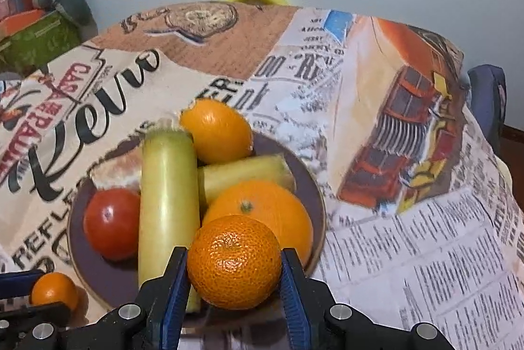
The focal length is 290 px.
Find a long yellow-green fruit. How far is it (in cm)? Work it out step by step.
Position in the image: (170, 217)
Opposite edges: (140, 205), (198, 207)
Size in the image = √((198 − 140)² + (207 − 205)²) = 58 px
Actual size ≈ 3.5 cm
Distance from the camera = focal length × actual size ÷ size in the image = 290 × 3.5 ÷ 58 = 17.5 cm
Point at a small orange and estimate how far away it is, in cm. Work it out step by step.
Position in the image: (233, 253)
Opposite edges: (187, 262), (281, 262)
Size in the image = 281 − 187 = 94 px
Actual size ≈ 3.5 cm
Distance from the camera = focal length × actual size ÷ size in the image = 290 × 3.5 ÷ 94 = 10.8 cm
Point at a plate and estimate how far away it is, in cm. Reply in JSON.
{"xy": [110, 281], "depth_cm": 17.5}
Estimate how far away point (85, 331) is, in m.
0.069
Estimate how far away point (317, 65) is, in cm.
35.2
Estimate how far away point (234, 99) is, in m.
0.342
